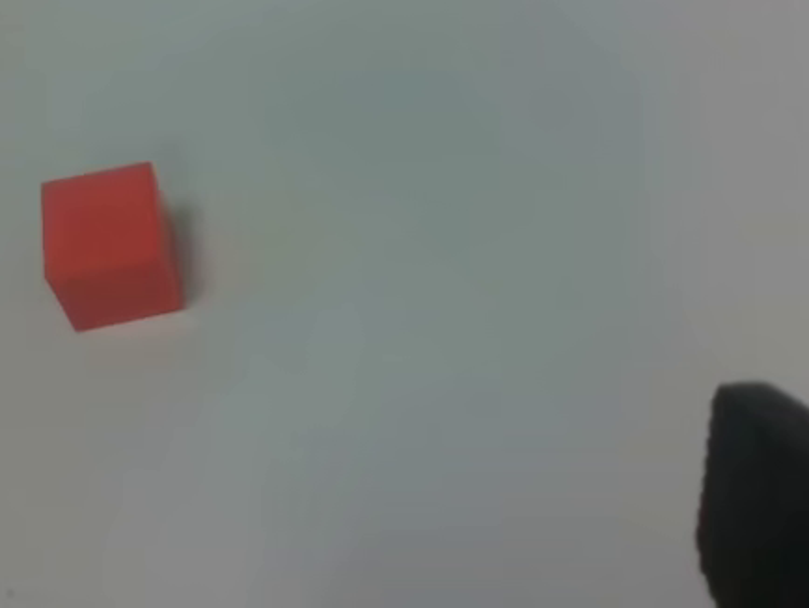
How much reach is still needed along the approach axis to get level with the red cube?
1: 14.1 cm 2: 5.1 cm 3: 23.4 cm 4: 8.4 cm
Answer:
3
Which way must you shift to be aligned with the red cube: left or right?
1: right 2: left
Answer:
2
